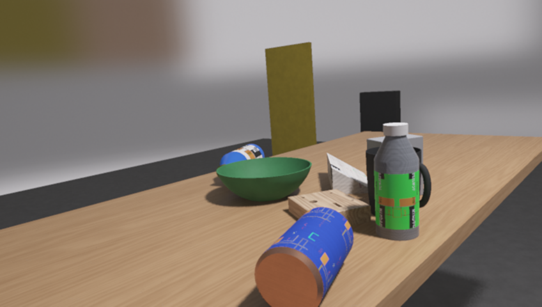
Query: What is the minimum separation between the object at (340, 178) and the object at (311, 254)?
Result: 262 millimeters
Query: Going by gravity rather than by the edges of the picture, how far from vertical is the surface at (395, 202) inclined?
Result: 0°
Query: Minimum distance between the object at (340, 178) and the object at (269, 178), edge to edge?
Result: 36 millimeters
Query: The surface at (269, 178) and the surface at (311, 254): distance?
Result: 316 millimeters
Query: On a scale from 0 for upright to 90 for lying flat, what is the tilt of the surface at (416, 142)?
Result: 0°
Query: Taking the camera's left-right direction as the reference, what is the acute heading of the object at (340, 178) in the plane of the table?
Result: 85°
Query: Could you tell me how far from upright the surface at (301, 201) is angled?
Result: 90°
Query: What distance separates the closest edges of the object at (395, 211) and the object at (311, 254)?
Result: 82 millimeters
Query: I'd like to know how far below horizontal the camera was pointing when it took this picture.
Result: 10°
